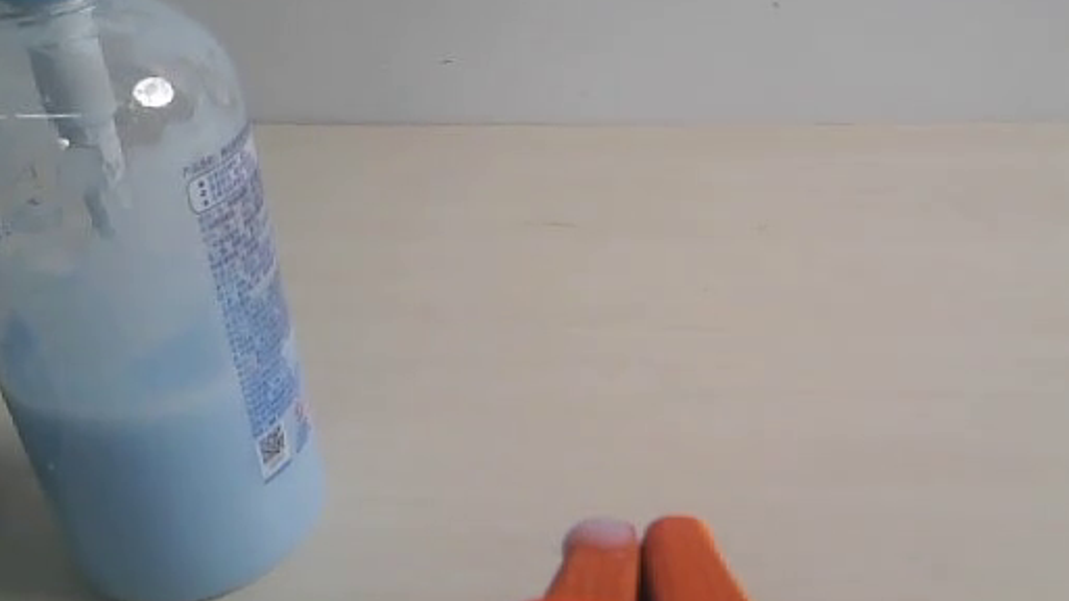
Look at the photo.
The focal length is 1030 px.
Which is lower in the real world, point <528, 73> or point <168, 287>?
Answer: point <528, 73>
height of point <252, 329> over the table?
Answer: 9.8 cm
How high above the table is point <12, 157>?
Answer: 16.5 cm
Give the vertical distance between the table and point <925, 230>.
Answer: 0.0 cm
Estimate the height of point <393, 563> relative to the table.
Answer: 0.0 cm
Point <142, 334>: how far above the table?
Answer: 11.2 cm
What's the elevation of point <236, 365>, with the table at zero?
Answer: 8.9 cm
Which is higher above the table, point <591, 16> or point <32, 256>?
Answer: point <32, 256>
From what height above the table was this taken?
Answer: 27.3 cm
